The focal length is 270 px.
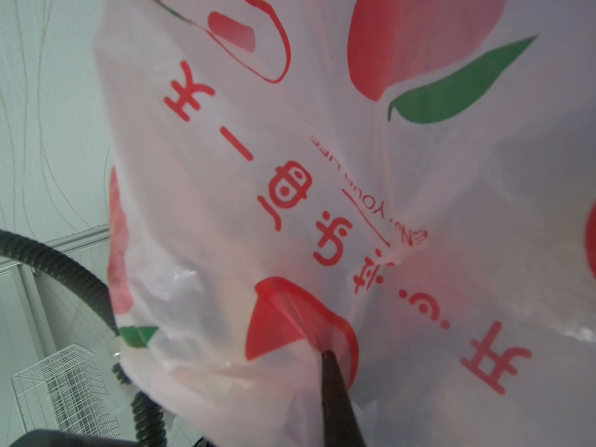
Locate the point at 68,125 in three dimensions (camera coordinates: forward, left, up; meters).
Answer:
(0.489, 0.396, 0.161)

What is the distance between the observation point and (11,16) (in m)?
0.359

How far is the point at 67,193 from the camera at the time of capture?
0.591 m

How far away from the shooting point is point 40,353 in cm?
59.1

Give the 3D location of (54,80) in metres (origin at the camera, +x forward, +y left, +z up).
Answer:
(0.429, 0.369, 0.204)

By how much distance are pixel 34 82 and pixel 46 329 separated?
1.532 feet

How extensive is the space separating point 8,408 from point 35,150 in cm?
44.4

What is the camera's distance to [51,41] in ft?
1.288

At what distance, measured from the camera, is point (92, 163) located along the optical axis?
57.1 cm

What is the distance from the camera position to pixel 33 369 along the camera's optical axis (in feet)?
1.889

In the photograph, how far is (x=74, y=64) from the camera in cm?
42.6

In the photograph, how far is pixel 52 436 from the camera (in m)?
0.105

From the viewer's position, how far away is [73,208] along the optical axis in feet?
2.070

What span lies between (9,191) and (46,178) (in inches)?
2.18

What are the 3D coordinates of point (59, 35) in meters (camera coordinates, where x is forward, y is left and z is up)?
(0.392, 0.332, 0.247)
